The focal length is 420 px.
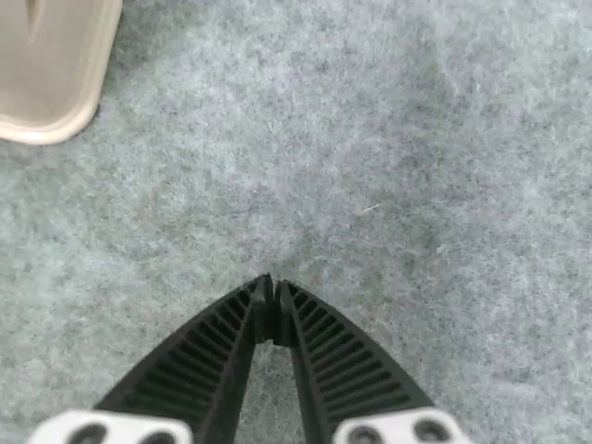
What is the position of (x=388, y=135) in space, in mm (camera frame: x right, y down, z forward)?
(33, -34, 165)

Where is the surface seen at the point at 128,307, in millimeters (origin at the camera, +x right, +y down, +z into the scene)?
(-59, 29, 140)

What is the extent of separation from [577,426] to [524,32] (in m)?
0.162

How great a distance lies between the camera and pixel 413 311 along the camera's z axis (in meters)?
0.156

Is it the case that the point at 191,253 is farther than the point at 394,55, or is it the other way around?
the point at 394,55

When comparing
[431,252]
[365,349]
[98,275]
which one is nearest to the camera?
[365,349]

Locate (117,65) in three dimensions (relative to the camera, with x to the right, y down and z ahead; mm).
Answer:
(-68, -57, 151)

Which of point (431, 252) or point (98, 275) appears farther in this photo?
point (431, 252)

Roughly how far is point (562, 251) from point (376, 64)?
10.7cm

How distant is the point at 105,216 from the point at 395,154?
0.108 metres

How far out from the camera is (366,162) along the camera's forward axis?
0.531 feet

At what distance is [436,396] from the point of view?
0.501 ft

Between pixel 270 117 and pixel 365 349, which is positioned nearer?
pixel 365 349

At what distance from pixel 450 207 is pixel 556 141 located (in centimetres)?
5.7

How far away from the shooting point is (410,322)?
155 millimetres

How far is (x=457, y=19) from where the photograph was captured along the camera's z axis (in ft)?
0.572

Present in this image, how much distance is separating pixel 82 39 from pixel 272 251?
9.4cm

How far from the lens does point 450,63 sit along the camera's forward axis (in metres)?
0.172

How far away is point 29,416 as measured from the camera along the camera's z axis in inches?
5.15

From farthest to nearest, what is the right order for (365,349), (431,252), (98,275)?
(431,252) → (98,275) → (365,349)

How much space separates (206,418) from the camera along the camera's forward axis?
77 millimetres

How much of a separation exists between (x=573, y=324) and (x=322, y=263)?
4.13 inches

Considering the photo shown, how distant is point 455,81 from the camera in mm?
172
